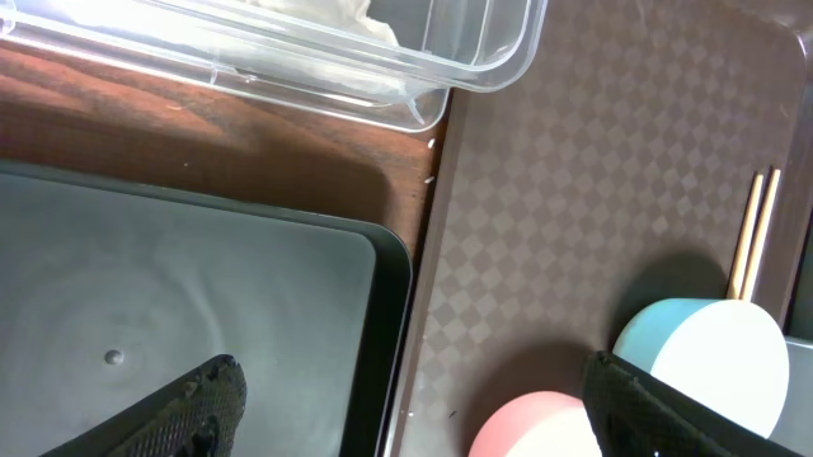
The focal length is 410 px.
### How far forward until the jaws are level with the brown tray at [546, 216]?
6.8 inches

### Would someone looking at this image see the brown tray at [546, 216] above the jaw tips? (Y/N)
Y

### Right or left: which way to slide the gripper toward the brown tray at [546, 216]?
right

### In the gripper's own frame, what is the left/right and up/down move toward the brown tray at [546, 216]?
3.5 inches to the right / 1.5 inches down

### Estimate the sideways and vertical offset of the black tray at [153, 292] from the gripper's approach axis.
5.1 inches to the left / 1.9 inches down

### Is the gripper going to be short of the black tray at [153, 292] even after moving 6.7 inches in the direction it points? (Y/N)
N

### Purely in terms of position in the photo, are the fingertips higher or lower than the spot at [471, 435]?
higher

